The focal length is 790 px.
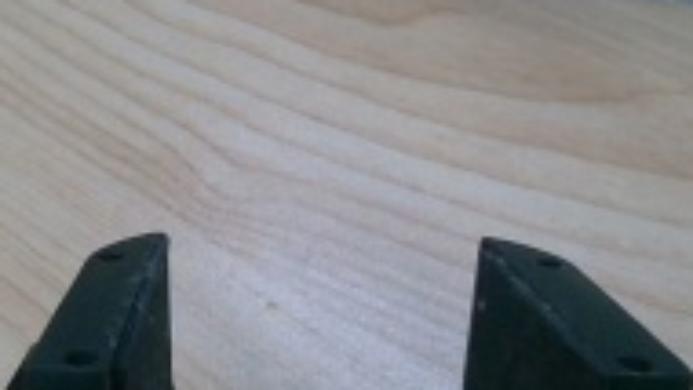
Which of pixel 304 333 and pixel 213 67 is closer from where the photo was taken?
pixel 304 333

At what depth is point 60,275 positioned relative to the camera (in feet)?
0.501

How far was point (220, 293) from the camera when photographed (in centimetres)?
14.9

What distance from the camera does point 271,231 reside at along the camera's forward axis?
157mm

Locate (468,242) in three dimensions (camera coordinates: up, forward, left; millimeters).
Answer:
(-9, 154, -23)

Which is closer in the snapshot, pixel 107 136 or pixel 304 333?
pixel 304 333

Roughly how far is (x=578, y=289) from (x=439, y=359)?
0.166 ft

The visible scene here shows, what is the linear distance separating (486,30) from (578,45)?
0.020m

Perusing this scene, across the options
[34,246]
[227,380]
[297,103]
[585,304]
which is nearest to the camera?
[585,304]

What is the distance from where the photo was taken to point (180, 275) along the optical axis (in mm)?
152

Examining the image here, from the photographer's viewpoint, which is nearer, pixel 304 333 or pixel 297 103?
pixel 304 333

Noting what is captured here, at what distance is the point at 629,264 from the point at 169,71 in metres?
0.110

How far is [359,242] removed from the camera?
6.10 inches

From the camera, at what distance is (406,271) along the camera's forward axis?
5.92 inches

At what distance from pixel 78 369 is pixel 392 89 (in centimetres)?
12.3

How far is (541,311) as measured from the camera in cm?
8.9

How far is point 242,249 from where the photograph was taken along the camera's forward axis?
155 mm

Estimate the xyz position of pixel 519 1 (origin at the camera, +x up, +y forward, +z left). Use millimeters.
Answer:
(45, 198, -40)

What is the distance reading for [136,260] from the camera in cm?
9.7

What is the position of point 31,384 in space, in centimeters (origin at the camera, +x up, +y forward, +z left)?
(-1.8, 7.1, 3.0)

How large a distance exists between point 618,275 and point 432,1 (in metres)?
0.085

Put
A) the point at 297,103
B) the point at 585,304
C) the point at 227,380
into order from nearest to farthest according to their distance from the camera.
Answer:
the point at 585,304
the point at 227,380
the point at 297,103

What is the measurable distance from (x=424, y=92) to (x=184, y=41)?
0.061 m
